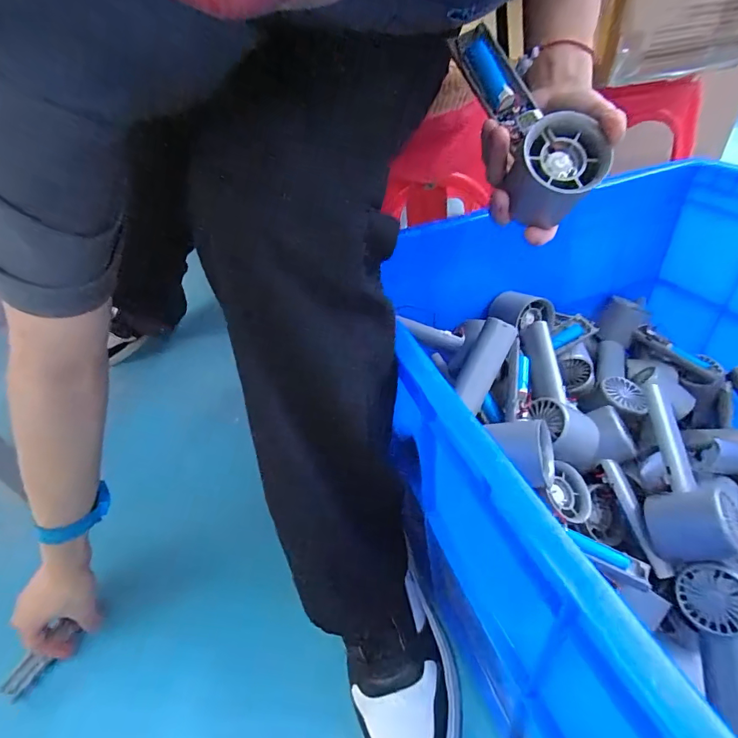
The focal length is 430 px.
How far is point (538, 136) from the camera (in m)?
0.279
